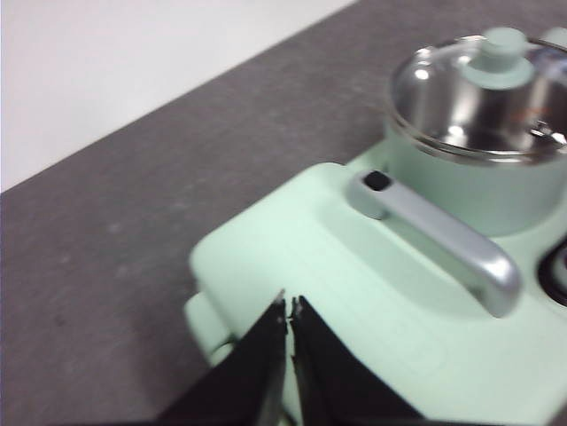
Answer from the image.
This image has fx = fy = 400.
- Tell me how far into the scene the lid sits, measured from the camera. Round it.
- 34 centimetres
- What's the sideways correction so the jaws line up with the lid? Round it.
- right: 15 centimetres
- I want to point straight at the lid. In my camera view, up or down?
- up
